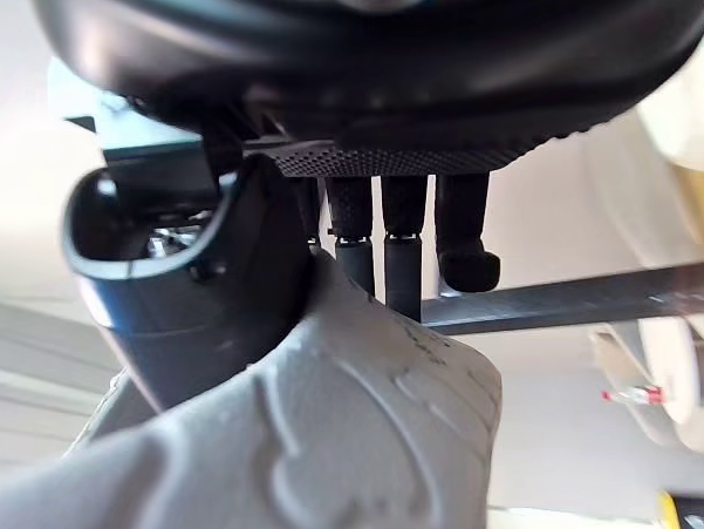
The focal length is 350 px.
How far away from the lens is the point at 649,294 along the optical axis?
21.3 centimetres

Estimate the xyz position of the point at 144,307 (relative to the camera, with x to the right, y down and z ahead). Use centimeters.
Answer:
(-2.9, 0.6, 4.9)

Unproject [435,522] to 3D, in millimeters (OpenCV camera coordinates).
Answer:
(13, 41, 55)

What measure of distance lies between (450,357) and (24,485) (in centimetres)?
8.0

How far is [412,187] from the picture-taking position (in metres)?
0.115

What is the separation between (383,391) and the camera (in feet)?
0.221

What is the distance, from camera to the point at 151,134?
0.155 ft

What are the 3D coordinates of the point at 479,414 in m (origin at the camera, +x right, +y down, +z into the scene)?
(0.028, 0.033, 0.077)

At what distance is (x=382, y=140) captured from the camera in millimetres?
56

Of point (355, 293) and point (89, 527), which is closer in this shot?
point (89, 527)

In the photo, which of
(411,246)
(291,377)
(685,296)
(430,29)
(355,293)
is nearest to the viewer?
(430,29)

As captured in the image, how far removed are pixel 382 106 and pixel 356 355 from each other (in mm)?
46

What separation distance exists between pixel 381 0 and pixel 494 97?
0.78 inches

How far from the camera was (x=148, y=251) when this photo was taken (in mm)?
56

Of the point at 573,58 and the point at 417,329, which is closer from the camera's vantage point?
the point at 573,58

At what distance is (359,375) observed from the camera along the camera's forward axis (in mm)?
67

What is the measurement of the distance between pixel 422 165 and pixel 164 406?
7.3cm

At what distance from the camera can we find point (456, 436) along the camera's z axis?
68mm

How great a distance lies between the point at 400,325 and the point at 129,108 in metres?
0.069

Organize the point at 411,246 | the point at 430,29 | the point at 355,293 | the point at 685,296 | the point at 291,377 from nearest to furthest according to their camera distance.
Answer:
the point at 430,29
the point at 291,377
the point at 355,293
the point at 411,246
the point at 685,296

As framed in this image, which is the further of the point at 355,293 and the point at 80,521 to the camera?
the point at 355,293

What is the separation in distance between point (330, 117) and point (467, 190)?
79mm

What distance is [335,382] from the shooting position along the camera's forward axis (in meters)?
0.064
